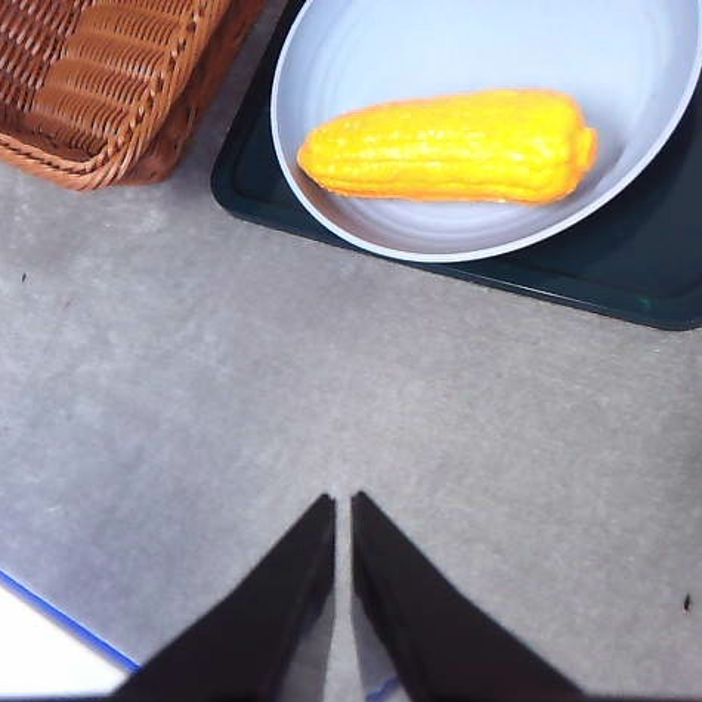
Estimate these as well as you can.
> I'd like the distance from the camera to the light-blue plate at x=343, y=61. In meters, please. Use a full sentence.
The estimated depth of the light-blue plate at x=343, y=61 from the camera is 0.360 m.
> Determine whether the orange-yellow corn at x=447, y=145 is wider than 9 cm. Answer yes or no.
No.
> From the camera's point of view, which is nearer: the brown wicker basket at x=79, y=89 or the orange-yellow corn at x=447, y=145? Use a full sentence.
Between the brown wicker basket at x=79, y=89 and the orange-yellow corn at x=447, y=145, the lens is nearest to the orange-yellow corn.
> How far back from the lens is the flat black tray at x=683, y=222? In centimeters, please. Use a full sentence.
The camera sees the flat black tray at x=683, y=222 at a depth of 28.1 cm.
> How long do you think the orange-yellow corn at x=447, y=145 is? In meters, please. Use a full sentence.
The object referred to as the orange-yellow corn at x=447, y=145 is roughly 0.133 m long.
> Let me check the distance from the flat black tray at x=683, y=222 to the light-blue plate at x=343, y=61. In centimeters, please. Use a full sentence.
distance from the flat black tray at x=683, y=222 to the light-blue plate at x=343, y=61 is roughly 19.2 cm
